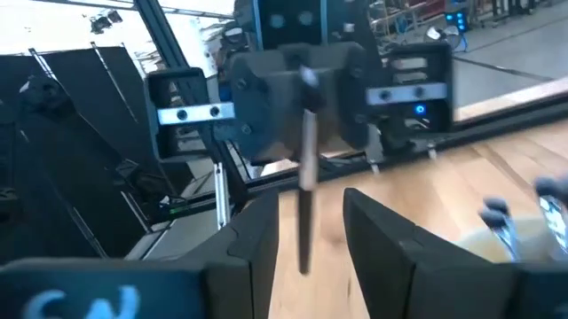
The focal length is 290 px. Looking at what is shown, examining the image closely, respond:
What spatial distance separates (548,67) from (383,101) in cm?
357.5

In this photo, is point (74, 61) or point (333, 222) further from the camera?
point (74, 61)

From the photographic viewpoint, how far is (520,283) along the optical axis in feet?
0.122

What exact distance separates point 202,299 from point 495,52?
464.0 cm

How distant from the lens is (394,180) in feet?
1.719

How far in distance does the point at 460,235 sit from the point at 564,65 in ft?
11.071

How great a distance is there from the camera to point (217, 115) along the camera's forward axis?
7.06 inches

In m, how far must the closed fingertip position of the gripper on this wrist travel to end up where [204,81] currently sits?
0.119

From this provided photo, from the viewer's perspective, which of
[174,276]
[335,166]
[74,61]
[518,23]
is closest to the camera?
[174,276]

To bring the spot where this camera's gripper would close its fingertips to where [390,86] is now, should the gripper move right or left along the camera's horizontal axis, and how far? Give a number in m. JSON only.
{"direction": "right", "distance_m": 0.057}

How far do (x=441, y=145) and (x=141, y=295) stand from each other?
61.3 centimetres

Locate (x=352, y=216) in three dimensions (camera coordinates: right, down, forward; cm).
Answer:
(2.3, 1.9, 9.5)

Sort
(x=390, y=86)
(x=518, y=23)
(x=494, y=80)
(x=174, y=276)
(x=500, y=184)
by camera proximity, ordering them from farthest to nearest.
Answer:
1. (x=518, y=23)
2. (x=494, y=80)
3. (x=500, y=184)
4. (x=390, y=86)
5. (x=174, y=276)

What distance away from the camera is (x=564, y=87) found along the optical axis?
57.0cm

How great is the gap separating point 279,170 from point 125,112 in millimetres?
1837

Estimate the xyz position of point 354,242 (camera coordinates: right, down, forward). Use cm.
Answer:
(2.3, 2.7, 9.4)

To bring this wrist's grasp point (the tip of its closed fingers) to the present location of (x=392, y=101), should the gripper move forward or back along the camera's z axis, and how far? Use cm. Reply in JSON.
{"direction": "forward", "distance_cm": 7.1}

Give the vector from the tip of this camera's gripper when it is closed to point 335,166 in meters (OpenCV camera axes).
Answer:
(0.106, -0.004, 0.524)

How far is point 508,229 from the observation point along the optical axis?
177 mm

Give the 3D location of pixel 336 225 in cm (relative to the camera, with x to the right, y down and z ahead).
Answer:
(8.9, 10.9, 47.6)

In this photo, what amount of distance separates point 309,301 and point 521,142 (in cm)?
44.0

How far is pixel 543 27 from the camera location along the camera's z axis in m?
3.636

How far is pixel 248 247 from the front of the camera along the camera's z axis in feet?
0.213

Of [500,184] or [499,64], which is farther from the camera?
[499,64]

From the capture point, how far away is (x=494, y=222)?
7.01 inches

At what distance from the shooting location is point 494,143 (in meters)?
0.504
